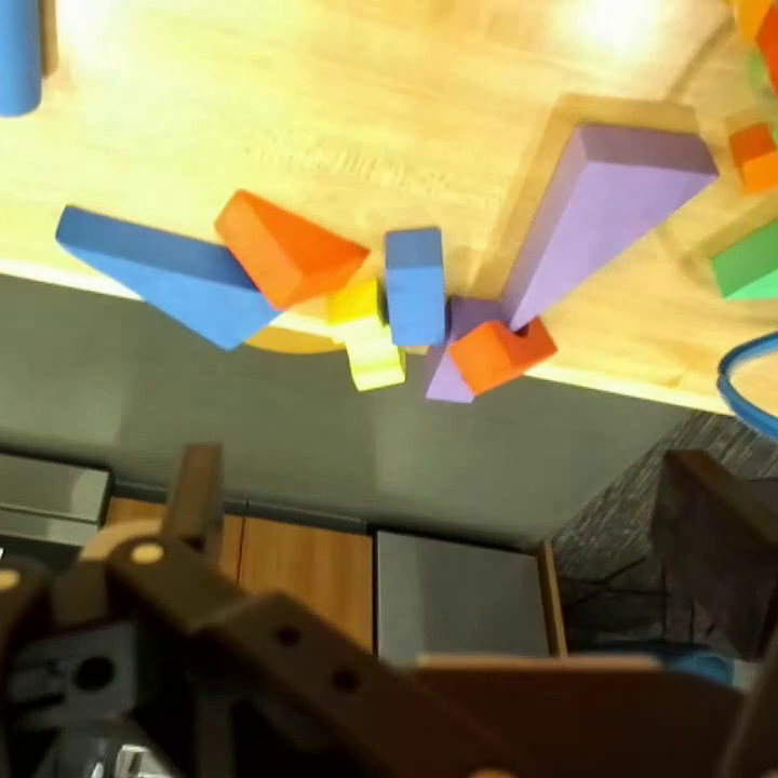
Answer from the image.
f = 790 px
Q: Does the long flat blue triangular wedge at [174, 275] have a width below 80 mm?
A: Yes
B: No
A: A: Yes
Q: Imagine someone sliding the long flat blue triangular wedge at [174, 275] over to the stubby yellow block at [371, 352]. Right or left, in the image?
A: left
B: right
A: B: right
